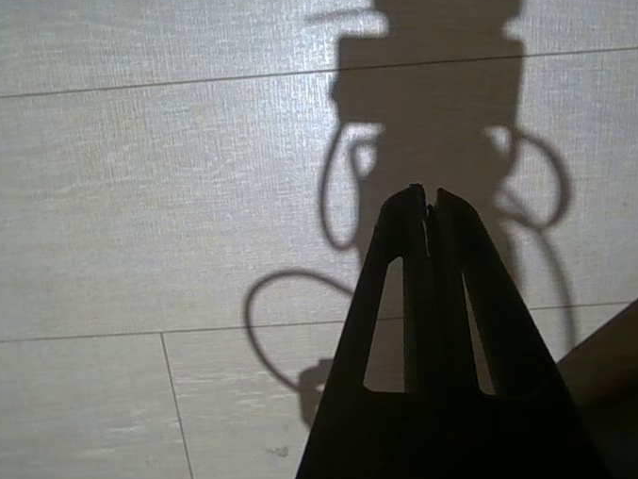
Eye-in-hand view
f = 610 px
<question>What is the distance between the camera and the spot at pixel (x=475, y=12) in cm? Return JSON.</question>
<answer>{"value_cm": 41.2}</answer>
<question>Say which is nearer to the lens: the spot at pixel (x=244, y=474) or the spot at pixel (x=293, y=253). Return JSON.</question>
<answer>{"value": "spot at pixel (x=293, y=253)"}</answer>
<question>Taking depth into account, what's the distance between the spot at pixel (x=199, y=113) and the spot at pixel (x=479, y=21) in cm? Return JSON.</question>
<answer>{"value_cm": 20.9}</answer>
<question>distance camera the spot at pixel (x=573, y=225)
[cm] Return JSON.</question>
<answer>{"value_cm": 45.4}</answer>
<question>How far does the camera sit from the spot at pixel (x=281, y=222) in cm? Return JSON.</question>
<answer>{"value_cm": 47.5}</answer>
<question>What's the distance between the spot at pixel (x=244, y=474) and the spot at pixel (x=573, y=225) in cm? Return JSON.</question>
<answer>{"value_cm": 35.8}</answer>
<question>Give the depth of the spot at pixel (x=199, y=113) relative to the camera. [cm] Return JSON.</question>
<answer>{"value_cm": 45.4}</answer>
